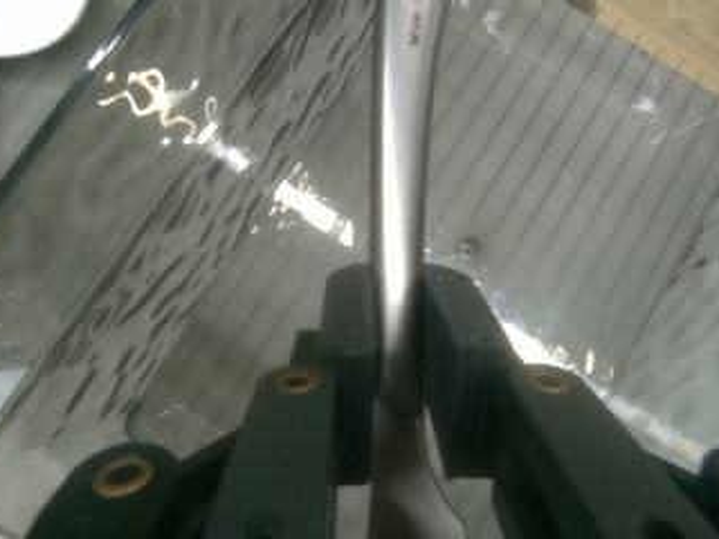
1. Roughly how far is the flat steel handle at pixel 405,135 from the point at 614,324 in the actual scene (centimetres)? No need to be exact.
roughly 15 cm
2. Roughly how far is the point at 115,84 from the point at 580,342 in the actual scene (centimetres)? No need to be exact.
roughly 18 cm
3. Roughly how far is the point at 533,266 from the point at 82,358 in the actual scene (centimetres)? No need to be exact.
roughly 16 cm
4. Roughly how far is the point at 297,295 from the point at 619,167 in the actual scene (centimetres)? No need to be exact.
roughly 14 cm
